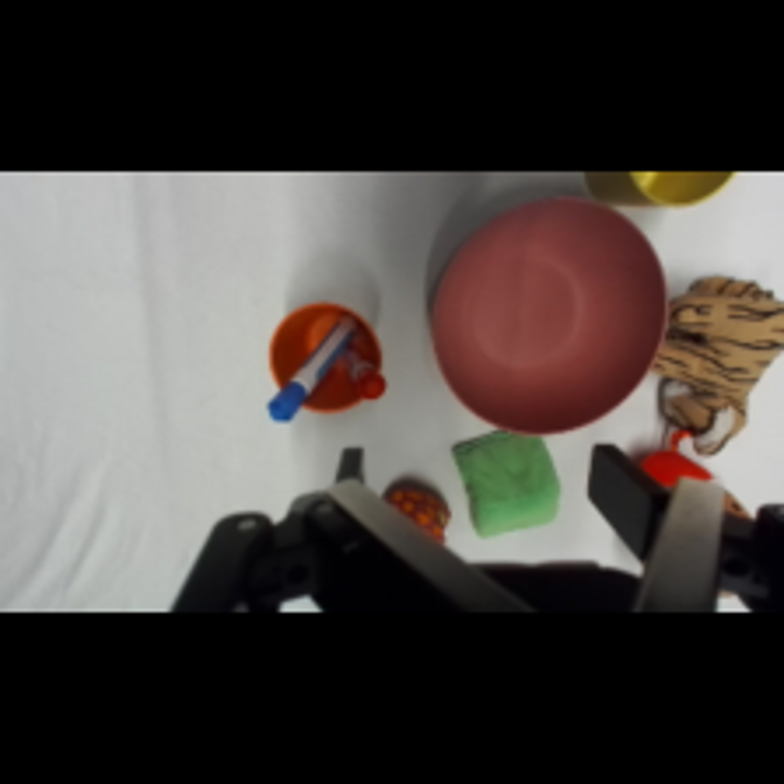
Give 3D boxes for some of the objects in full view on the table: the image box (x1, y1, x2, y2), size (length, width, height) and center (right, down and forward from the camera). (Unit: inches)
pink bowl: [434, 200, 668, 434]; [6.6, 6.6, 2.3]; [4.7, -2.3, 13.6] in

